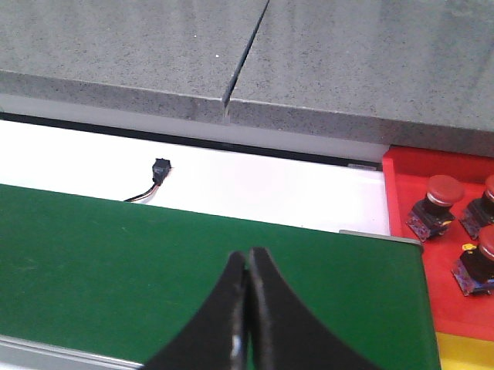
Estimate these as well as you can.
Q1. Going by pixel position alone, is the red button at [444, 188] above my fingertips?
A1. yes

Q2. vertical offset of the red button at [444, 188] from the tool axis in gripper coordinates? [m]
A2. down 0.082 m

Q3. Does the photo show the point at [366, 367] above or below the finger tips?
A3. below

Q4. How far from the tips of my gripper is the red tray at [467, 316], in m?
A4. about 0.361 m

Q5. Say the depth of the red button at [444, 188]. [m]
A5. about 0.401 m

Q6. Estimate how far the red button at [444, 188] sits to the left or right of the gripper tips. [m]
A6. right 0.205 m

